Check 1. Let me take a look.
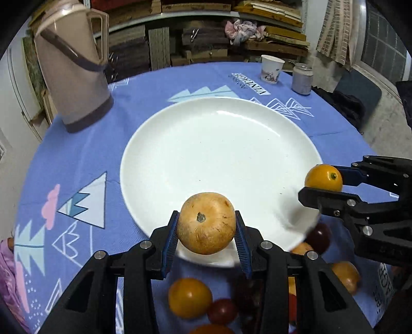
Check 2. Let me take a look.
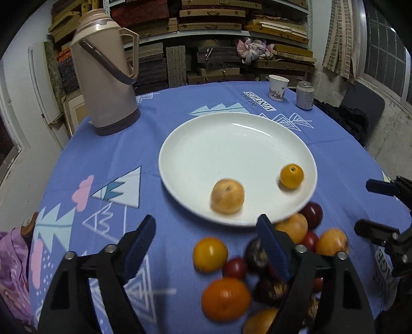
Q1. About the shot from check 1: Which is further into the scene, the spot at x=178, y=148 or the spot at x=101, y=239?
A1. the spot at x=178, y=148

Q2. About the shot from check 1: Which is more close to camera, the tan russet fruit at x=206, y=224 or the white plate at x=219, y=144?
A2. the tan russet fruit

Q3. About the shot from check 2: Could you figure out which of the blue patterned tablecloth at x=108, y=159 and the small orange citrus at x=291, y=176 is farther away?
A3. the blue patterned tablecloth

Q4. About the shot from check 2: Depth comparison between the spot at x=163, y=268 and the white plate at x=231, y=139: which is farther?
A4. the white plate at x=231, y=139

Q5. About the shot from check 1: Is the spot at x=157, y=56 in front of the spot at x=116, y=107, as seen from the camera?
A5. no

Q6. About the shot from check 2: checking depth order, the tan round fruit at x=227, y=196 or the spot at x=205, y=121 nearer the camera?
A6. the tan round fruit at x=227, y=196

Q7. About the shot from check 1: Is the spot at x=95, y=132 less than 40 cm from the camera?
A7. yes

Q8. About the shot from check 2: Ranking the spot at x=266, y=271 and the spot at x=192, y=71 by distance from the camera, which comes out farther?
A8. the spot at x=192, y=71

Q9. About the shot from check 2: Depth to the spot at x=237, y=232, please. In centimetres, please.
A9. 19 cm

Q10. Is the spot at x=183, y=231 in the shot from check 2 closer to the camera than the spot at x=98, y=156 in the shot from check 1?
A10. yes

